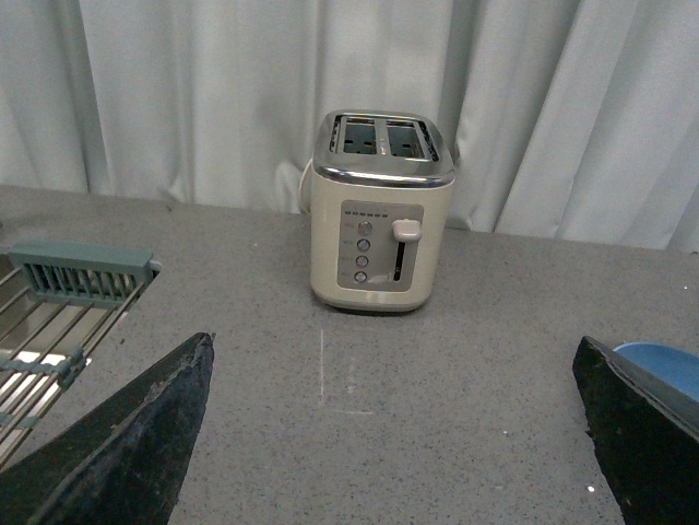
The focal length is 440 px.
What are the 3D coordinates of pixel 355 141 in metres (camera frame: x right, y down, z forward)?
(0.008, -0.166, 0.570)

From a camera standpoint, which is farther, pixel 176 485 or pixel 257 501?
pixel 257 501

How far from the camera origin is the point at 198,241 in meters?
0.664

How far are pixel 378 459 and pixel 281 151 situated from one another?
50.6 centimetres

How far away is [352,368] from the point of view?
45.9 cm

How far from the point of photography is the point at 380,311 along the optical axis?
537 millimetres

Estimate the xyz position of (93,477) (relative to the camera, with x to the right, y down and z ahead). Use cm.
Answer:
(-3.6, 2.9, 6.1)

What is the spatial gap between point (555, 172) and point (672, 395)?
652mm

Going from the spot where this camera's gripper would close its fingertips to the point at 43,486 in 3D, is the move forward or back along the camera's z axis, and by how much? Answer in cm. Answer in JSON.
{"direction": "back", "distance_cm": 4.4}

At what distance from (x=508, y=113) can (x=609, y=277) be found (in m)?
0.284

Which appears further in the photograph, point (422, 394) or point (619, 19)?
point (619, 19)

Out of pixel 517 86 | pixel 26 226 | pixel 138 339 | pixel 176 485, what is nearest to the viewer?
pixel 176 485

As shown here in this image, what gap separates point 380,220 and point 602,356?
0.365 meters

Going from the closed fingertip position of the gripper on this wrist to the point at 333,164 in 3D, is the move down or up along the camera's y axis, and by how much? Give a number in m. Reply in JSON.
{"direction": "up", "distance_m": 0.123}

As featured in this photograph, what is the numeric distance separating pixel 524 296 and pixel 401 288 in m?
0.197

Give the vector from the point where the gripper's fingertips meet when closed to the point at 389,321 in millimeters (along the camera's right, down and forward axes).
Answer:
(38, 44, 424)

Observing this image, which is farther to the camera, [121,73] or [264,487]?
[121,73]

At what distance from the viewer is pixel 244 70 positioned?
0.630 meters

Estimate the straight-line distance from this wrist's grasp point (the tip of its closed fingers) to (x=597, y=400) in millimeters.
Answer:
44

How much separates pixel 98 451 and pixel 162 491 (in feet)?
0.068

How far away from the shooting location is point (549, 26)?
0.570m

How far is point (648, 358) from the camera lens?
0.436 m

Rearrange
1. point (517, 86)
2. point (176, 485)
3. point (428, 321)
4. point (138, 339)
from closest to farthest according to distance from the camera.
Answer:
point (176, 485) < point (138, 339) < point (428, 321) < point (517, 86)

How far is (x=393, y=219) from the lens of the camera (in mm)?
446

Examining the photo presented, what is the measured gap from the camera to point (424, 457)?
1.235 ft

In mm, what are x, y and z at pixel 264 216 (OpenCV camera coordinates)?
(-143, -90, 742)

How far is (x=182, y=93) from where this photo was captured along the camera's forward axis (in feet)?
2.196
